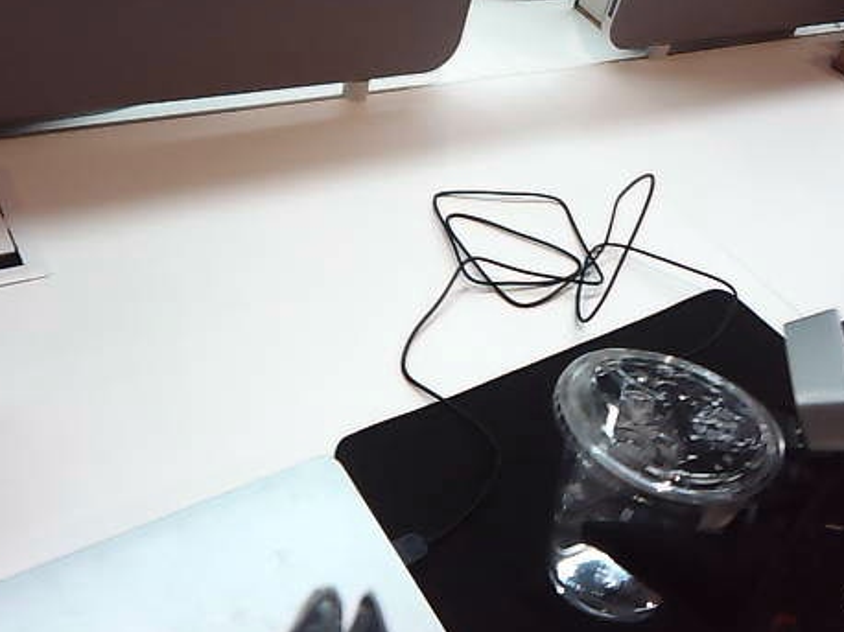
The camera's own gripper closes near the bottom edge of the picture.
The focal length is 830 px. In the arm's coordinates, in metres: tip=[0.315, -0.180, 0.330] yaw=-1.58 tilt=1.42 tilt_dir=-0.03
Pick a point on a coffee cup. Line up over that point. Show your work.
Coffee cup: pixel (662, 456)
Where the gripper would land: below the image
Gap right in the image ≈ 0.135 m
Gap up in the image ≈ 0.185 m
Image right, in the arm's axes = (cos(yaw), sin(yaw)) = (cos(-1.58), sin(-1.58)) = (-0.009, -1.000)
Image up, in the arm's axes = (-sin(yaw), cos(yaw)) = (1.000, -0.009)
Move = gap right · image right + gap up · image up = 0.135 · (-0.009, -1.000) + 0.185 · (1.000, -0.009) = (0.184, -0.137) m
Target = tip + move = (0.315, -0.180) + (0.184, -0.137) = (0.499, -0.317) m
Distance to move = √(0.184² + (-0.137)²) = 0.229 m
Lined up before moving (within 0.02 m)? 0.229 ≥ 0.02, so no
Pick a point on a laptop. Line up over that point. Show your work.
Laptop: pixel (102, 621)
Where the gripper would land: below the image
Gap right in the image ≈ -0.091 m
Gap up in the image ≈ 0.148 m
Image right, in the arm's axes = (cos(yaw), sin(yaw)) = (cos(-1.58), sin(-1.58)) = (-0.009, -1.000)
Image up, in the arm's axes = (-sin(yaw), cos(yaw)) = (1.000, -0.009)
Move = gap right · image right + gap up · image up = -0.091 · (-0.009, -1.000) + 0.148 · (1.000, -0.009) = (0.149, 0.090) m
Target = tip + move = (0.315, -0.180) + (0.149, 0.090) = (0.464, -0.090) m
Distance to move = √(0.149² + 0.090²) = 0.174 m
Lined up before moving (within 0.02 m)? 0.174 ≥ 0.02, so no
